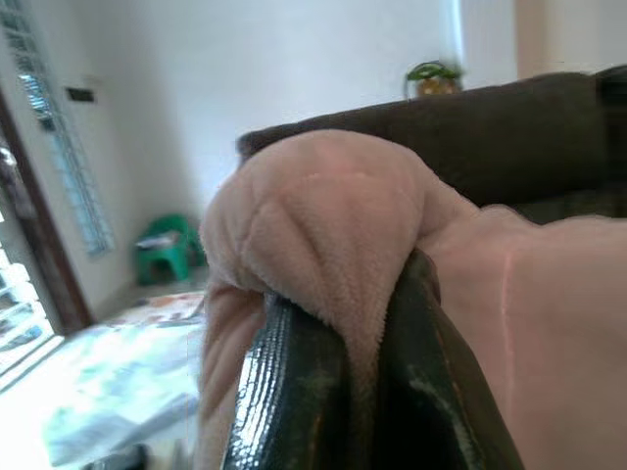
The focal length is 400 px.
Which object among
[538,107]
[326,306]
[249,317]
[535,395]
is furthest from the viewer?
[538,107]

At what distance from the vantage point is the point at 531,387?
8.7 centimetres

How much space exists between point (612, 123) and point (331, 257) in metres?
0.91

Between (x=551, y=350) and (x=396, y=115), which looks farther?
(x=396, y=115)

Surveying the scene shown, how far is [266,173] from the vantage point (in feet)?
0.25

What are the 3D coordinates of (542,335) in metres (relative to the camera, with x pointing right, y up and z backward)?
(0.054, -0.025, -0.095)

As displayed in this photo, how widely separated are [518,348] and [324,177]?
64mm

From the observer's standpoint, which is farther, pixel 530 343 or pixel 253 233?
pixel 530 343

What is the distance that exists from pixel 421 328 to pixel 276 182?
3.5 centimetres

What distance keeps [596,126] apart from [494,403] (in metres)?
0.88

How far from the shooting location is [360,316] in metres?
0.06

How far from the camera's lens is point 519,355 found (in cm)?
9.3

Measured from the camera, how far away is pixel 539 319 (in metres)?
0.10

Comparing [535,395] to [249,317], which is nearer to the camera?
[535,395]

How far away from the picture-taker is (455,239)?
0.366 feet

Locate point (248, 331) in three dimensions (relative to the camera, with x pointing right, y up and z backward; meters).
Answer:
(-0.019, -0.027, -0.108)

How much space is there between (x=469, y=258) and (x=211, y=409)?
81mm

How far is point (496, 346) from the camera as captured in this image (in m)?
0.09

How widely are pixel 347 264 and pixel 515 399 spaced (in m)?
0.05

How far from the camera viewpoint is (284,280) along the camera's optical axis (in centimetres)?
6.5

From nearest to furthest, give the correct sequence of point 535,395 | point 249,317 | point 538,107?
1. point 535,395
2. point 249,317
3. point 538,107

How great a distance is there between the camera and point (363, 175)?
7.3cm

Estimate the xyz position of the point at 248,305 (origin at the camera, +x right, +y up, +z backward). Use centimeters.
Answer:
(-1.9, -2.1, -11.0)
